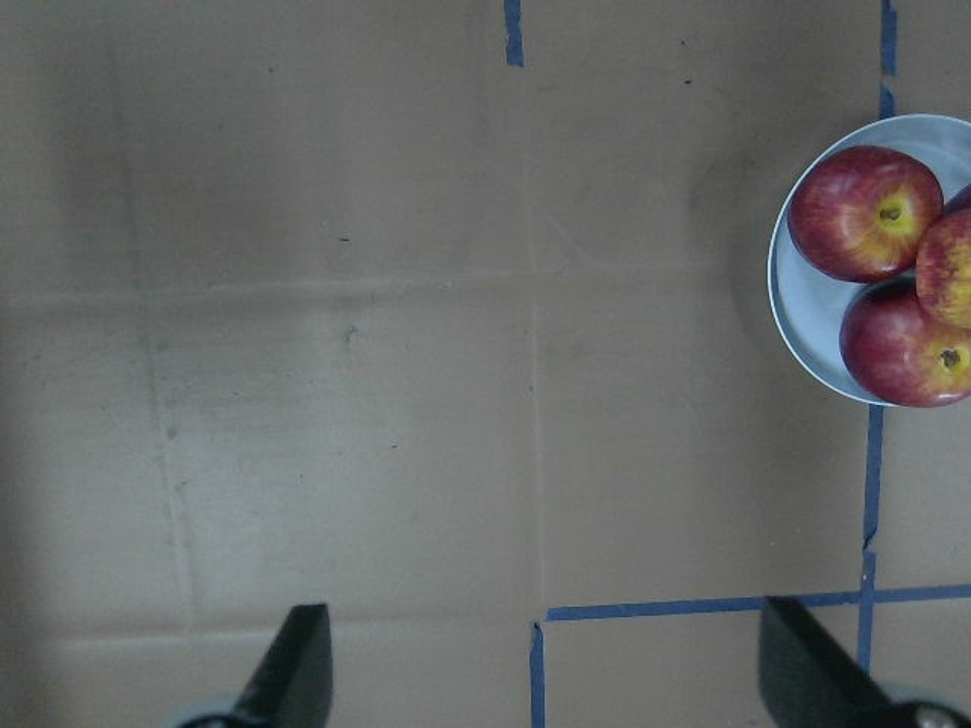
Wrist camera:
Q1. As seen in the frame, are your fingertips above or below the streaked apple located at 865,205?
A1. below

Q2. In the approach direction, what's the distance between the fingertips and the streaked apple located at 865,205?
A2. 0.244 meters

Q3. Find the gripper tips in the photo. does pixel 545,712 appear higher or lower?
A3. lower

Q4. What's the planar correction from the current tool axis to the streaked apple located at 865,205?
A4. 0.194 meters right / 0.122 meters up

